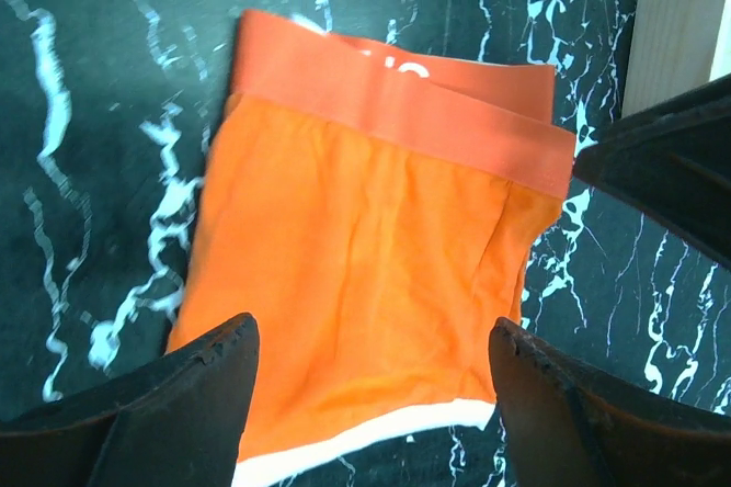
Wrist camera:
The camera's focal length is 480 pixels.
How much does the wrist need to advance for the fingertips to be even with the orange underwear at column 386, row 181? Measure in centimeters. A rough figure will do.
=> 9
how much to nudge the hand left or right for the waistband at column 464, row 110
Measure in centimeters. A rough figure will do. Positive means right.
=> 4
